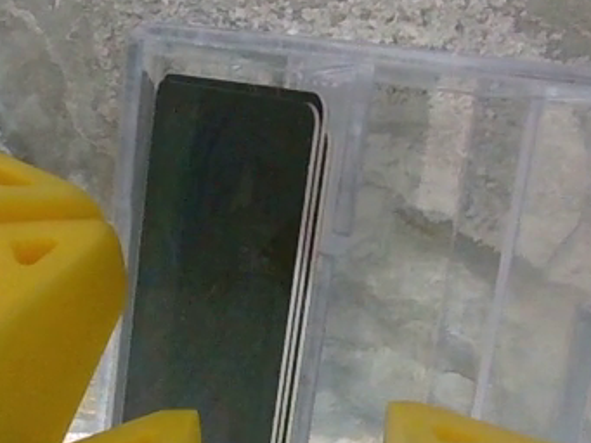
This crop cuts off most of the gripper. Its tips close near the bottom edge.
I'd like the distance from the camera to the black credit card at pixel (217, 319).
That's 103 mm.

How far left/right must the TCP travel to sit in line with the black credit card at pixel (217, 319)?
Best guess: 12 mm left.

